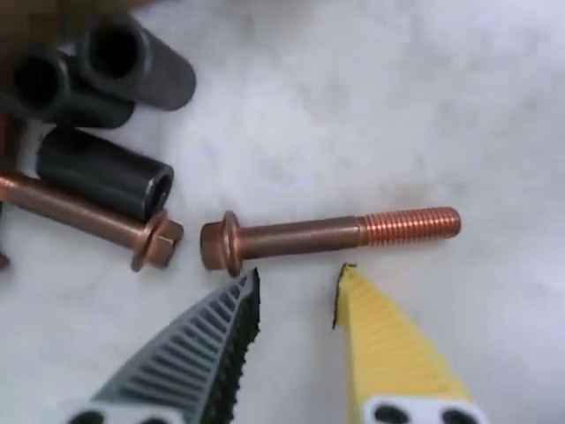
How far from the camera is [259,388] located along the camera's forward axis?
0.147m

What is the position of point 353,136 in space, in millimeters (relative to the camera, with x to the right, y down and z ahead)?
(25, -27, 139)

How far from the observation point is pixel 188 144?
0.137m

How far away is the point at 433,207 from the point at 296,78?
0.066 meters

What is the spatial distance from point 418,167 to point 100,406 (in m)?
0.118

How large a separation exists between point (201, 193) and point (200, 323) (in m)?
0.050

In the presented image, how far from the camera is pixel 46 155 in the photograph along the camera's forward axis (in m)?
0.127

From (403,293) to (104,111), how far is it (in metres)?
0.120

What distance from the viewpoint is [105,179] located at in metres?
0.128

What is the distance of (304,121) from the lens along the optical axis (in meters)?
0.137

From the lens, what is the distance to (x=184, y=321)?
0.102 m

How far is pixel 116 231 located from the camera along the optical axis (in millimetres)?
131

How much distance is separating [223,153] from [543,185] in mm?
115

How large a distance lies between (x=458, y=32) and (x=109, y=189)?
0.420 feet

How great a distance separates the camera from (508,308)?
15.0 cm

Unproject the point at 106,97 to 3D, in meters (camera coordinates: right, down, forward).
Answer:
(-0.055, -0.036, 0.125)

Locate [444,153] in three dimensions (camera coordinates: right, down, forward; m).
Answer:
(0.057, -0.021, 0.141)

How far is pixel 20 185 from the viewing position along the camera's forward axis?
130mm
